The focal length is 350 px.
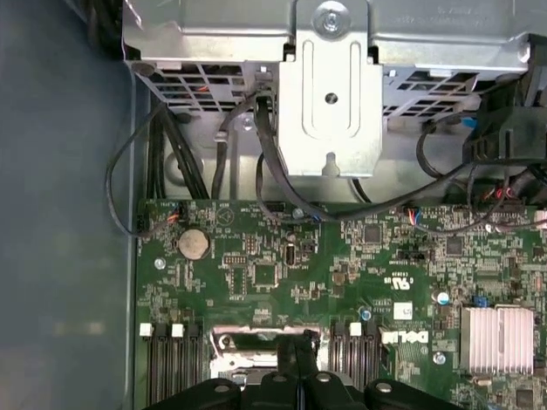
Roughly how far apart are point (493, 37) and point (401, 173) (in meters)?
0.110

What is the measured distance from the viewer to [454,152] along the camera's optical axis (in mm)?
258

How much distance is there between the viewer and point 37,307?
140mm

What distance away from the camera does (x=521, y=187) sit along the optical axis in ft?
0.791

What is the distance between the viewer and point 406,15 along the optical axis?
16.1 centimetres

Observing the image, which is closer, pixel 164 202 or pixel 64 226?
pixel 64 226

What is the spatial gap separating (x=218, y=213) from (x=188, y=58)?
0.107 metres

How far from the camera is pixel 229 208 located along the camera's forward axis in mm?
240

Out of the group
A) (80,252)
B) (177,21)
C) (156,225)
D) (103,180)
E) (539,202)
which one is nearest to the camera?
(177,21)

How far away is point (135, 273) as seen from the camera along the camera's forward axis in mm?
239

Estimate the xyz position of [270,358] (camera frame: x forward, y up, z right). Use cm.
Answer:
(22.6, -10.1, -0.2)

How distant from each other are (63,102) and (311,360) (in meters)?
0.156

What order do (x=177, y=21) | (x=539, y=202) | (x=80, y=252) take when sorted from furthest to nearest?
(x=539, y=202) > (x=80, y=252) > (x=177, y=21)

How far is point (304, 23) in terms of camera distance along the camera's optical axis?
0.160m

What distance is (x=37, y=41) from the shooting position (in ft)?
0.460

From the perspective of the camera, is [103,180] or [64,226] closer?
[64,226]

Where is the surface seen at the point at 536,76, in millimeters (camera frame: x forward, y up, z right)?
(163, 61, 125)

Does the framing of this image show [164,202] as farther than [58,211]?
Yes

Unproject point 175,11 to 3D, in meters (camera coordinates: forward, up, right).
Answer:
(0.150, 0.084, -0.042)

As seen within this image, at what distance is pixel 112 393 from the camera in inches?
8.26

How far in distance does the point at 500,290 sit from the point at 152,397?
0.254 m

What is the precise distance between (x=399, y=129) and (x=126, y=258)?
0.215 meters

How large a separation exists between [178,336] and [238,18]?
18.8 centimetres
